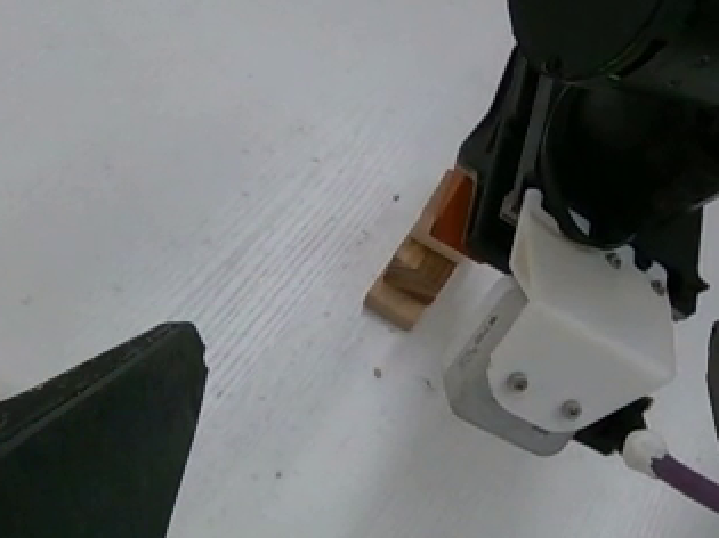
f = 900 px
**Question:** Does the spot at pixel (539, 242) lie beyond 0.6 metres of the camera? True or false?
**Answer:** False.

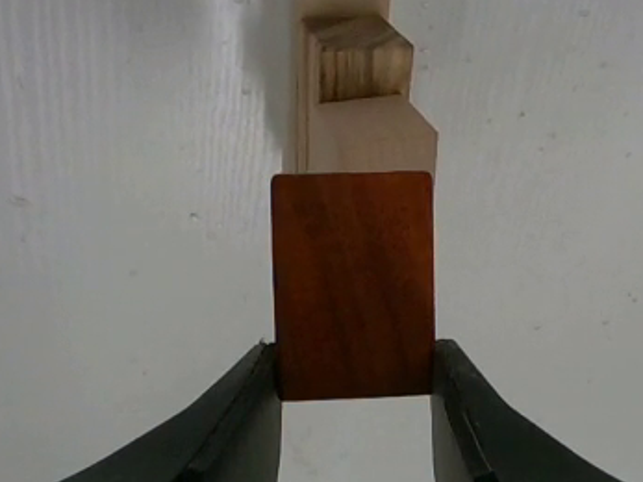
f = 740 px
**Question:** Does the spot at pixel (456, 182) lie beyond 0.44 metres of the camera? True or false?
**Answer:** False.

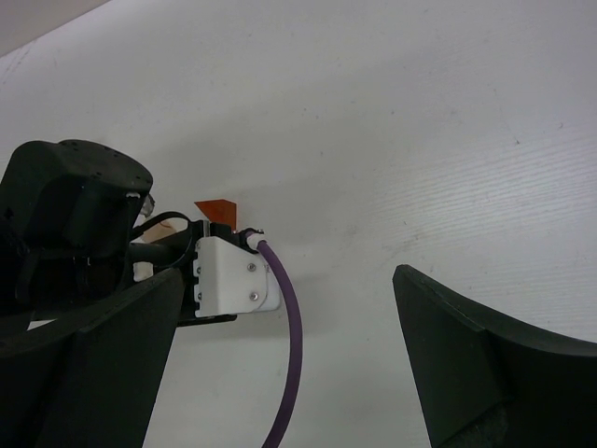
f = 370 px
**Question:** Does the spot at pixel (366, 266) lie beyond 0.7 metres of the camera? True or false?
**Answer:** False.

